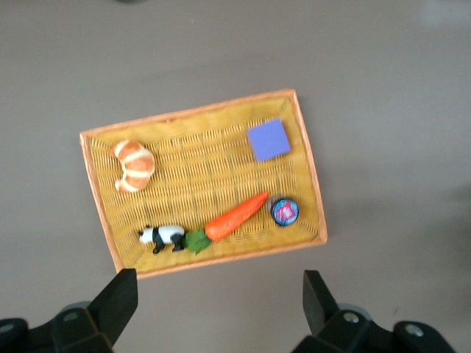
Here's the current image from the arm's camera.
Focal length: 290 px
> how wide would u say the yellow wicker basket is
Approximately 27.6 centimeters.
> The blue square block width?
Approximately 6.4 centimeters.
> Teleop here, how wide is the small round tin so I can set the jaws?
Approximately 4.9 centimeters.
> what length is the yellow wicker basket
Approximately 39.4 centimeters.
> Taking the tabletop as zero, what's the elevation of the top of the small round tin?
Approximately 8.8 centimeters.
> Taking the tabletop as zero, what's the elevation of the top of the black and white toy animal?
Approximately 3.9 centimeters.
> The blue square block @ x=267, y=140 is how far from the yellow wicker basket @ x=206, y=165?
Approximately 13.8 centimeters.
